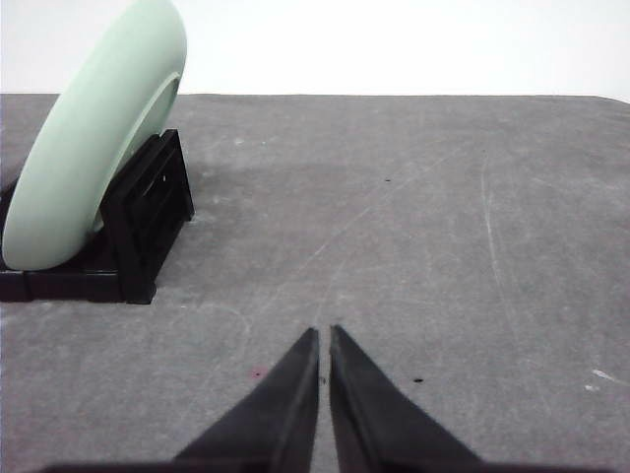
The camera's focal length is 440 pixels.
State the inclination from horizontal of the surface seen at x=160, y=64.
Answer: about 78 degrees
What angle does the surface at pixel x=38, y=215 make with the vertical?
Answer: about 14 degrees
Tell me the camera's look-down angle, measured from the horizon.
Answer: about 34 degrees
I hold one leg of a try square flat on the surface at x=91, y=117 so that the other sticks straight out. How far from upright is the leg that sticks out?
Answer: about 82 degrees
